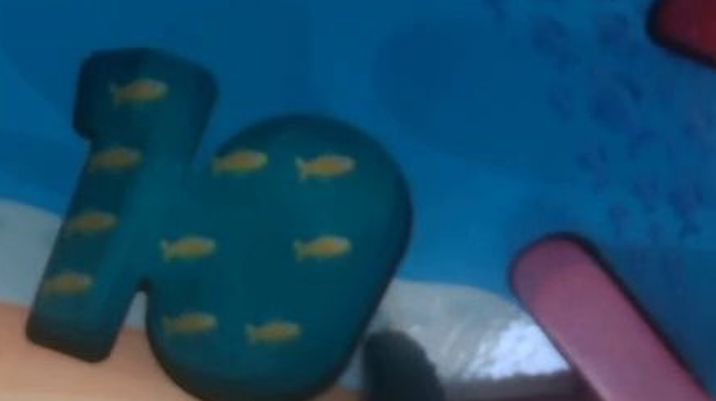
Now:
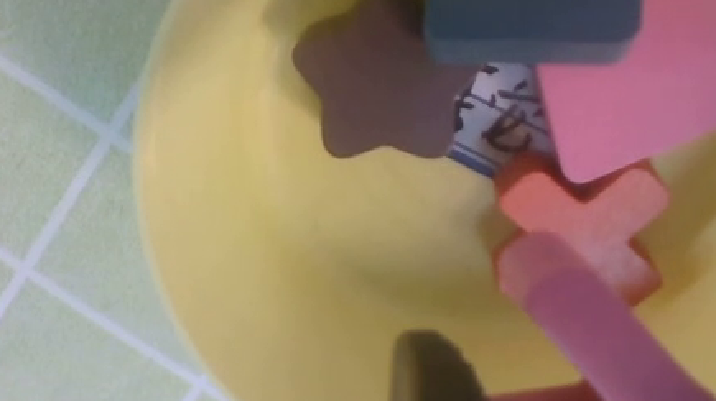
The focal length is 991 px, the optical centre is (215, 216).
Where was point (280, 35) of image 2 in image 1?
out of view
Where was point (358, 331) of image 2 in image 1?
out of view
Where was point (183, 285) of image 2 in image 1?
out of view
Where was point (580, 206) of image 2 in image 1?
out of view
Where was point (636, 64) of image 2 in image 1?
out of view
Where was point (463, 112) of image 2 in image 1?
out of view
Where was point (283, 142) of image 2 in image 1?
out of view
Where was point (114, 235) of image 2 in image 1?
out of view
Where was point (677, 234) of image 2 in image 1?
out of view
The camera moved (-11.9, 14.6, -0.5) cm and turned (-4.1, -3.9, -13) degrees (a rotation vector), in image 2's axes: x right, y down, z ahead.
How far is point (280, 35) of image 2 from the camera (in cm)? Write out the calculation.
In image 1: out of view, so can't triangulate
Depth: about 19.1 cm
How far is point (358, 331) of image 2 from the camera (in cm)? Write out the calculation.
In image 1: out of view, so can't triangulate
Depth: about 19.9 cm
